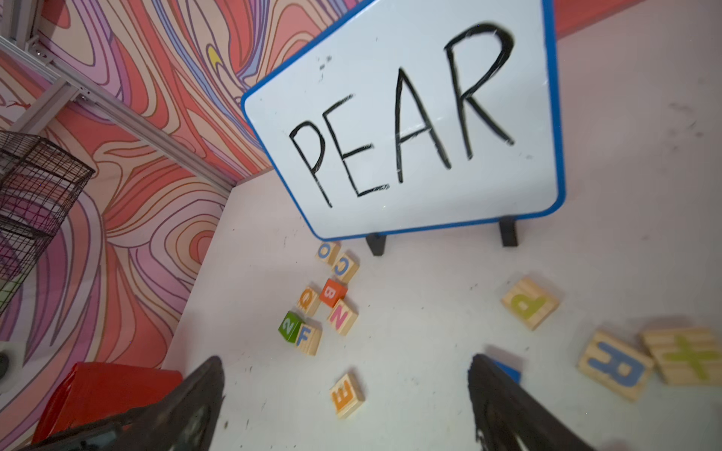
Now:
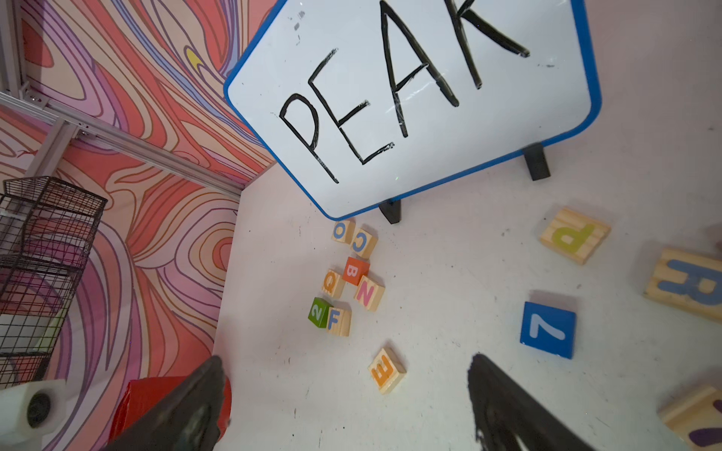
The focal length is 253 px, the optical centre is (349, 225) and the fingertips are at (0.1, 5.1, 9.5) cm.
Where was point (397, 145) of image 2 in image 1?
[391, 188]
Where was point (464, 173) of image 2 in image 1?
[446, 226]
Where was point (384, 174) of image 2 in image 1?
[375, 210]
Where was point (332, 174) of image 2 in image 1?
[328, 198]
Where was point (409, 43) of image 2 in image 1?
[418, 108]
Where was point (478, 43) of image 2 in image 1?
[474, 124]
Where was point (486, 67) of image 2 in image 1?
[478, 144]
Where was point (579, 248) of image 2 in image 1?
[532, 316]
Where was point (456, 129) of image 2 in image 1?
[445, 187]
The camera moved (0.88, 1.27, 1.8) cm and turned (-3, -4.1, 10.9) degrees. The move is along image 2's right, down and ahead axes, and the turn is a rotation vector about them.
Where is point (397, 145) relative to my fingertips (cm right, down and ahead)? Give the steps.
Match in image 1: (391, 188)
Lens distortion: small, but non-square pixels can throw off triangulation
Depth by eye ≈ 26.2 cm
Right of the camera ≈ 4.9 cm
Down from the camera ≈ -7.7 cm
Offset = (right, down, depth) - fingertips = (4.9, -7.7, 26.2) - (0.1, 5.1, 9.5) = (4.8, -12.8, 16.7) cm
Between the fingers? no
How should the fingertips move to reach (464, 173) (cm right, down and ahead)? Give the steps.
Match in image 1: (446, 226)
Lens distortion: small, but non-square pixels can throw off triangulation
Depth by eye ≈ 25.5 cm
Right of the camera ≈ 11.6 cm
Down from the camera ≈ -4.9 cm
Offset = (right, down, depth) - fingertips = (11.6, -4.9, 25.5) - (0.1, 5.1, 9.5) = (11.5, -10.0, 16.0) cm
Between the fingers? no
